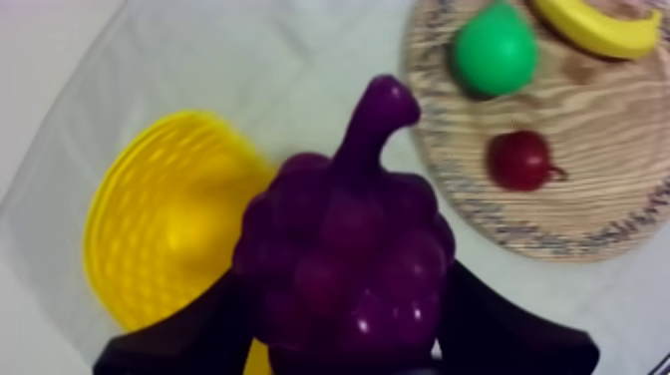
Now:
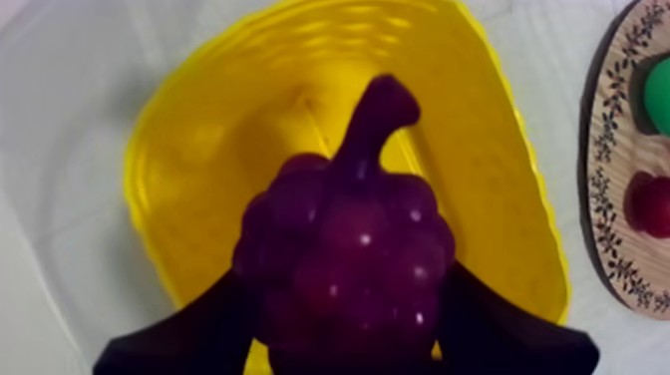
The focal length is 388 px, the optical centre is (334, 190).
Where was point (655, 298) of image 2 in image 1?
[577, 243]
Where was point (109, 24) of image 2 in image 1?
[71, 183]
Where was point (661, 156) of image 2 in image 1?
[516, 111]
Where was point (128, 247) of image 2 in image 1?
hidden
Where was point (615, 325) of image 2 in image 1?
[547, 282]
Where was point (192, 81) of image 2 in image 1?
[104, 217]
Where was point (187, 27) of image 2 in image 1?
hidden
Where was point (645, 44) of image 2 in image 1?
[448, 21]
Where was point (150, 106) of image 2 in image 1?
[85, 240]
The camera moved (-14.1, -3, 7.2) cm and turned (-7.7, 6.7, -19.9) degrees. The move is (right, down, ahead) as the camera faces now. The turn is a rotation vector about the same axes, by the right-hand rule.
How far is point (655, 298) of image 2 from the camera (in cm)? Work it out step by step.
Match in image 1: (577, 243)
Lens distortion: too large to triangulate
Depth by eye ≈ 26.1 cm
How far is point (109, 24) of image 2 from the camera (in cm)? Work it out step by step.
Match in image 1: (71, 183)
Lens distortion: too large to triangulate
Depth by eye ≈ 27.6 cm
